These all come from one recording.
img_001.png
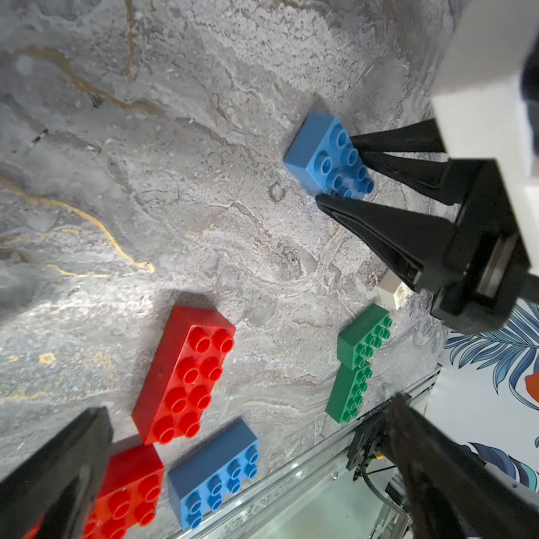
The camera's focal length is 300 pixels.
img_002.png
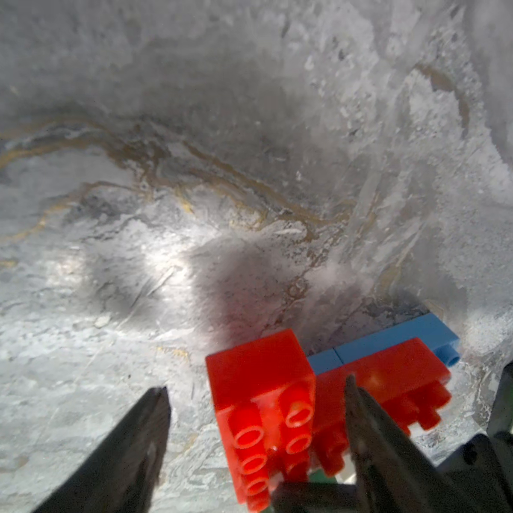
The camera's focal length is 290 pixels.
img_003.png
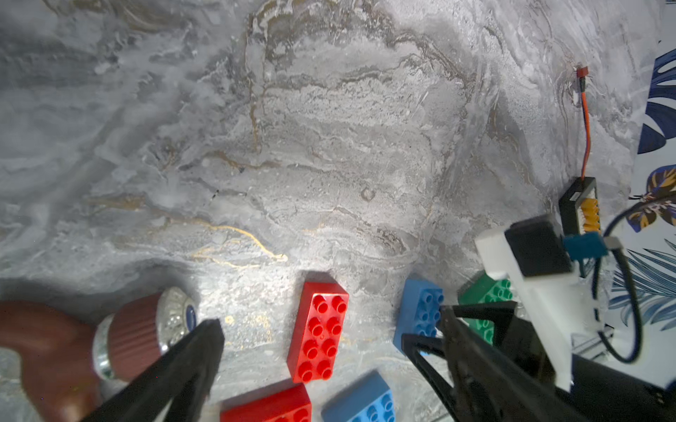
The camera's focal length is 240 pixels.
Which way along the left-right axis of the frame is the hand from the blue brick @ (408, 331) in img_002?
left

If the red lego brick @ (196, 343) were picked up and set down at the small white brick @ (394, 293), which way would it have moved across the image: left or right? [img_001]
right

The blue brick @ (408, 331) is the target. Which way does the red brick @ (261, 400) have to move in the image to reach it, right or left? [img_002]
right

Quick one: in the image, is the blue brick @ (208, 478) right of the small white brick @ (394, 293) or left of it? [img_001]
left

